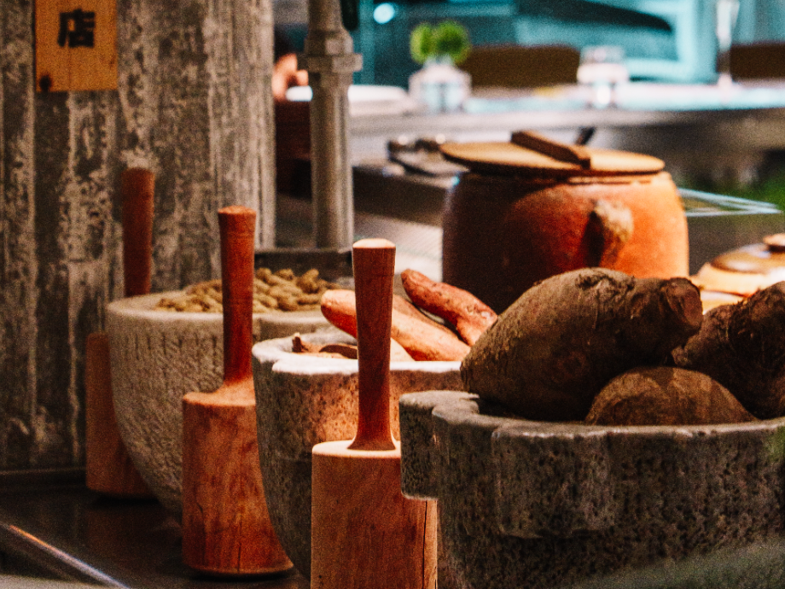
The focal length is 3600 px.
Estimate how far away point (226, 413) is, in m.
3.633
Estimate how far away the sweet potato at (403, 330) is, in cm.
349.1
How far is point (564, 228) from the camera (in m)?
3.793
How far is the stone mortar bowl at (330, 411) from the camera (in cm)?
341.6
